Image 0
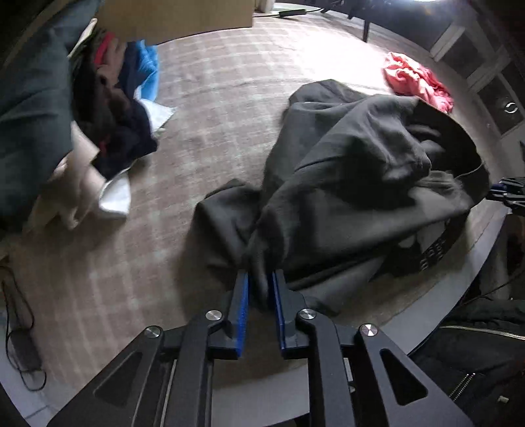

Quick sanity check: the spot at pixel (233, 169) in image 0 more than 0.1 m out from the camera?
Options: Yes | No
Yes

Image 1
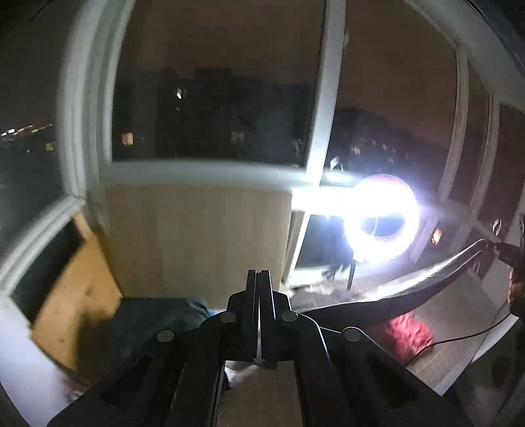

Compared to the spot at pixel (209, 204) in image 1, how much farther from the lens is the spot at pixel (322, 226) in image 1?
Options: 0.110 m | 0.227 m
0.227 m

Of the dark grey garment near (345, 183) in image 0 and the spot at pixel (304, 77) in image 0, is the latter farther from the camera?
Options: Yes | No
Yes

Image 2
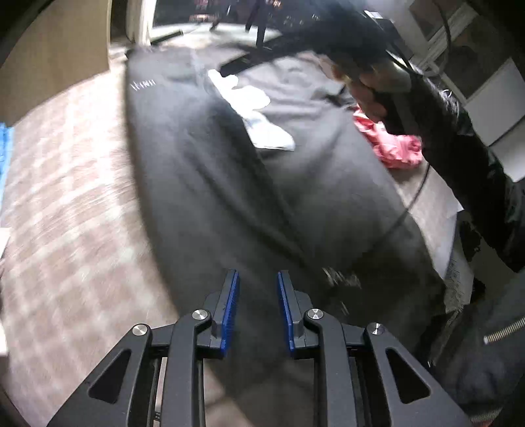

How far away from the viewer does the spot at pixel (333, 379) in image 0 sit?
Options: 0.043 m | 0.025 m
0.043 m

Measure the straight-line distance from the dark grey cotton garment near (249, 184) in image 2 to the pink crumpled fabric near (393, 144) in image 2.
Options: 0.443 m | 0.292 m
0.292 m

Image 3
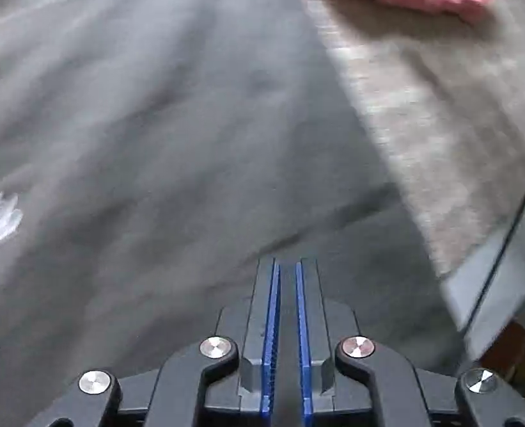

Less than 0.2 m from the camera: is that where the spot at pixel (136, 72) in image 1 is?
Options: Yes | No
No

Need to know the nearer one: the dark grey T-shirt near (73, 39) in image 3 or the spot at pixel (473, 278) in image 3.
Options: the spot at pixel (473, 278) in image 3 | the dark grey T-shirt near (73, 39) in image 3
the dark grey T-shirt near (73, 39) in image 3

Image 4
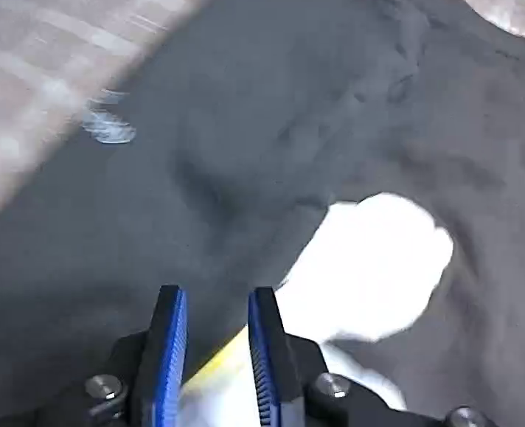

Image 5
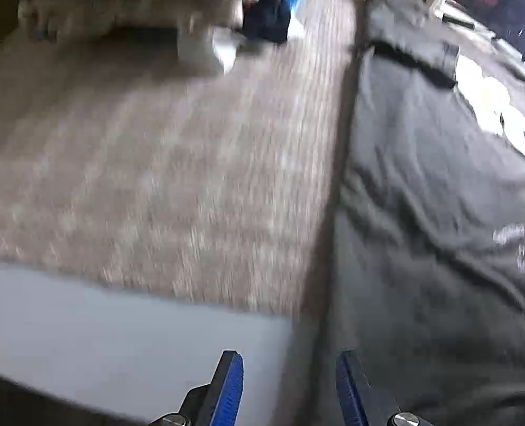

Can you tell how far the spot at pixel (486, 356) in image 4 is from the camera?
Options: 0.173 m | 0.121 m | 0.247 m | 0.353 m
0.173 m

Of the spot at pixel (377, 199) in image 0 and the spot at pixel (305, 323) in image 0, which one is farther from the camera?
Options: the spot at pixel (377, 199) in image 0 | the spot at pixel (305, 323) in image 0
the spot at pixel (377, 199) in image 0

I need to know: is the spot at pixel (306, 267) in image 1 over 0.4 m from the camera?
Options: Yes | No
Yes

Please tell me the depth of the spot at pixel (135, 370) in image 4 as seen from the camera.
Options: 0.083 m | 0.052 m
0.083 m

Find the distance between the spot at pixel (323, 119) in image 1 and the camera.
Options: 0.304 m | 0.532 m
0.532 m

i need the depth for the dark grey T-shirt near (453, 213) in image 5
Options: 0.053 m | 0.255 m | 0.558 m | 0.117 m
0.255 m

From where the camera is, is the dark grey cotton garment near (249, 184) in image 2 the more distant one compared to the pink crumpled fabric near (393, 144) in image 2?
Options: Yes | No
No

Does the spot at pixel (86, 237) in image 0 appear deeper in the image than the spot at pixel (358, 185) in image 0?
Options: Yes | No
Yes

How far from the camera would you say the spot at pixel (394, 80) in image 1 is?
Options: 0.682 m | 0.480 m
0.480 m

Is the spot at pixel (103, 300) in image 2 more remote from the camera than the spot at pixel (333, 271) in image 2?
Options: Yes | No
No

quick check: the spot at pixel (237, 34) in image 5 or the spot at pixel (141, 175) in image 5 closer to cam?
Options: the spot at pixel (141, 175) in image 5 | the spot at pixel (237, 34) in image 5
the spot at pixel (141, 175) in image 5

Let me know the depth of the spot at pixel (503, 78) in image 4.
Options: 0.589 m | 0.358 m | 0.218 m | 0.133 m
0.218 m

